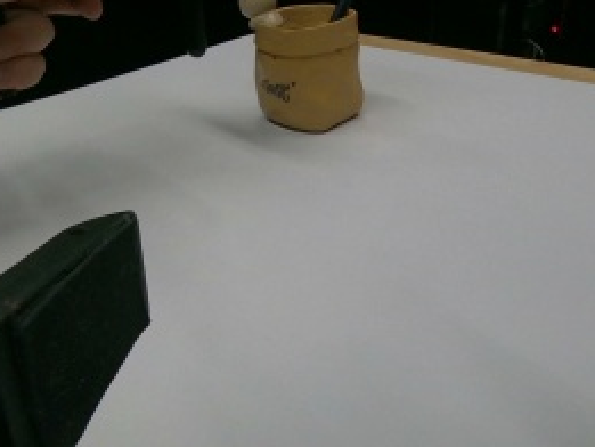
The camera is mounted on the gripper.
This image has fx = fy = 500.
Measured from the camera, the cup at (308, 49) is 336mm away.
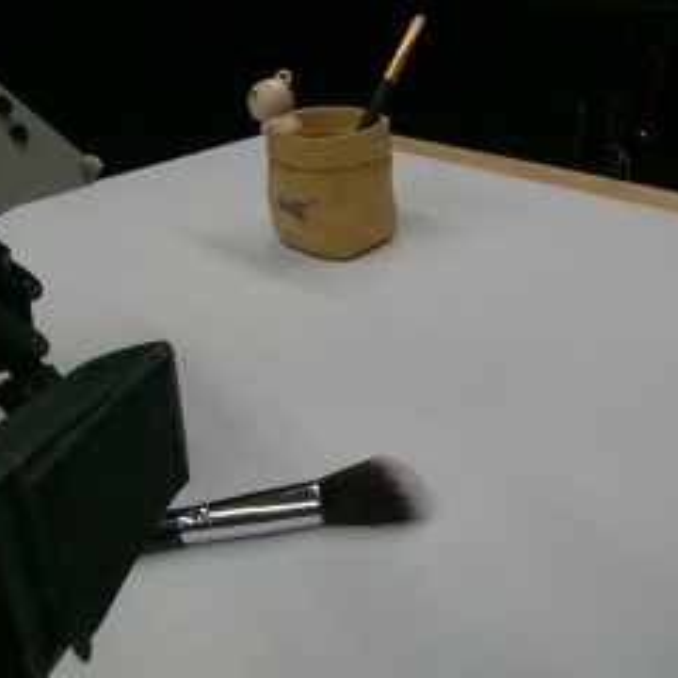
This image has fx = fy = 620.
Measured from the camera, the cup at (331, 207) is 366mm away.
